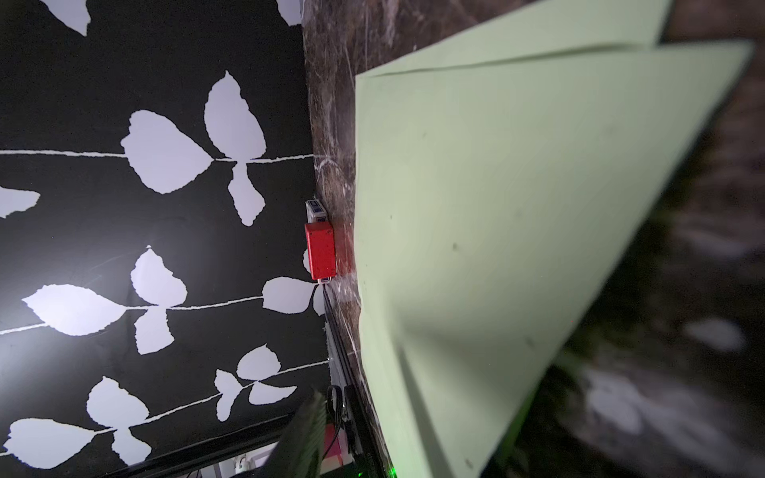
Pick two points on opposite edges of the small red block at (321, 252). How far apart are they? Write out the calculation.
Real size: about 6.2 cm
Edges: (318, 222), (325, 278)
Size in the image = sqrt((325 - 318)^2 + (278 - 222)^2) = 56 px
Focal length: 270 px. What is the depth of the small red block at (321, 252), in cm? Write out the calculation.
Depth = focal length * real size / size in the image = 270 * 6.2 / 56 = 29.9 cm
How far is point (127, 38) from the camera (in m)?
0.32
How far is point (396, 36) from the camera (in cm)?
10.3
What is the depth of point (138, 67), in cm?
32.8
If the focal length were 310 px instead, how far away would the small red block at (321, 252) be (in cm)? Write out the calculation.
Depth = focal length * real size / size in the image = 310 * 6.2 / 56 = 34.3 cm
